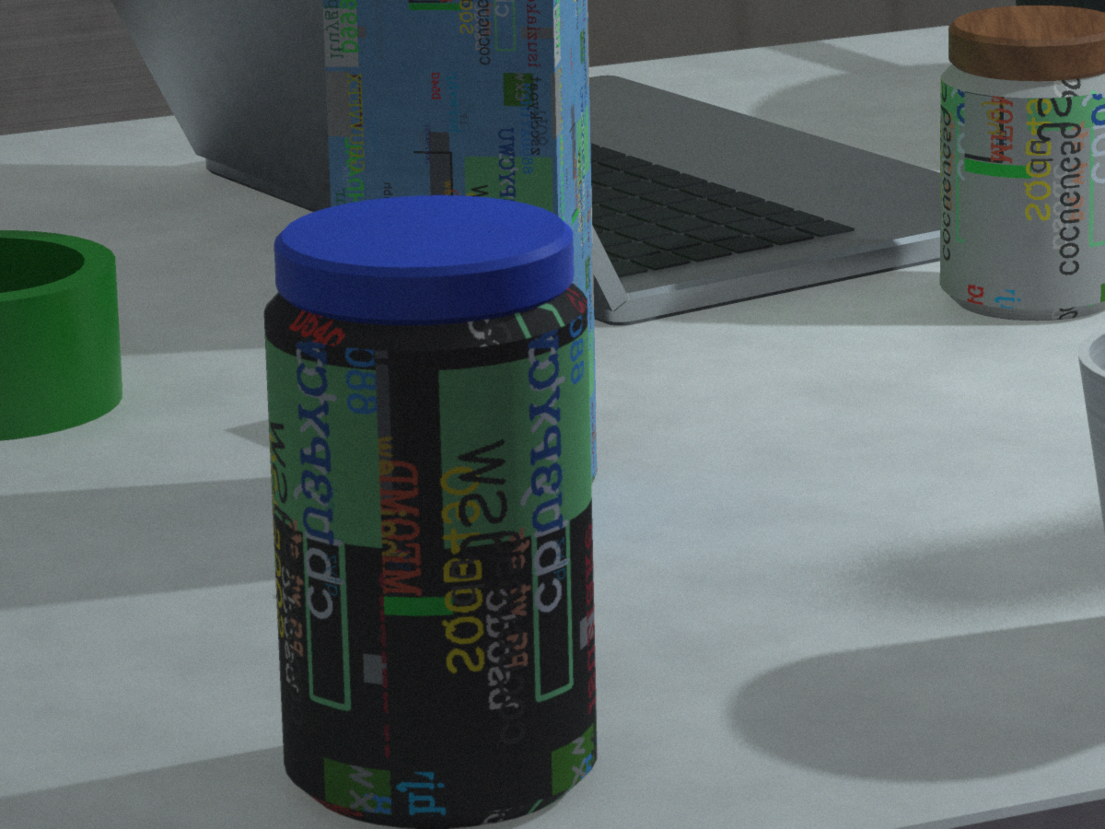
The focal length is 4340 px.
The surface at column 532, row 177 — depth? approx. 4.3 feet
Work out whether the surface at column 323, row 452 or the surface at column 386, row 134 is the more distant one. the surface at column 386, row 134
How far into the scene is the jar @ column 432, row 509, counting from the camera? approx. 3.6 feet
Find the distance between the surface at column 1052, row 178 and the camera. approx. 5.0 feet
